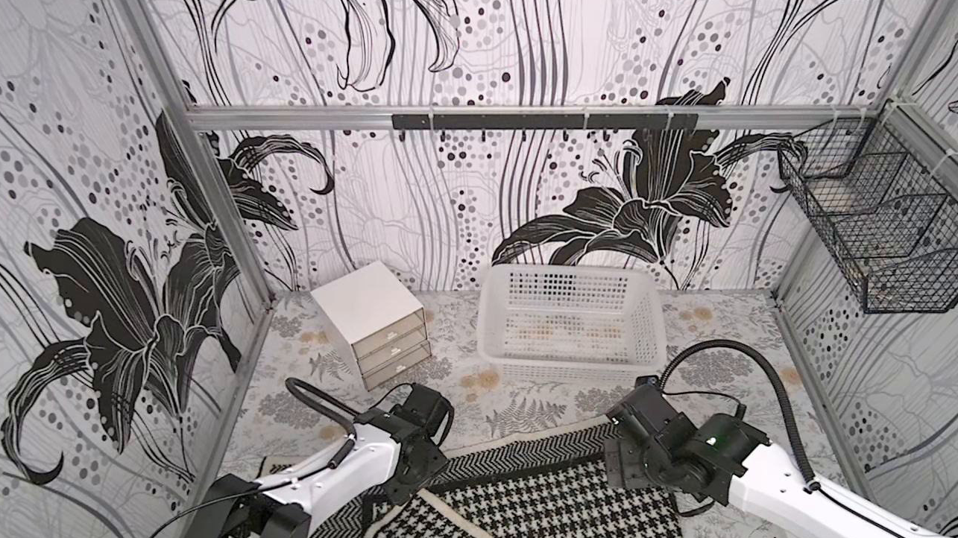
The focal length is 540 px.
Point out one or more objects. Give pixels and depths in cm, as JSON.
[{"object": "small white drawer cabinet", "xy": [383, 329], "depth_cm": 99.8}, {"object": "white plastic perforated basket", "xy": [540, 323], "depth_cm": 116.8}]
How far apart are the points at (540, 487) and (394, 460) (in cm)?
36.7
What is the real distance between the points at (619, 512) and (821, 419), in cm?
46.9
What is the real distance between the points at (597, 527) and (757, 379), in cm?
47.2
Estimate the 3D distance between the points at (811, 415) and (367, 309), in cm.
85.5
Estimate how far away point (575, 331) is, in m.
1.155
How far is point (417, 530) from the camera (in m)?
0.865
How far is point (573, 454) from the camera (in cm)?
97.4
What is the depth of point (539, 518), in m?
0.879
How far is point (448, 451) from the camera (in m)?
0.985
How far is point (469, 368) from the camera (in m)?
1.110
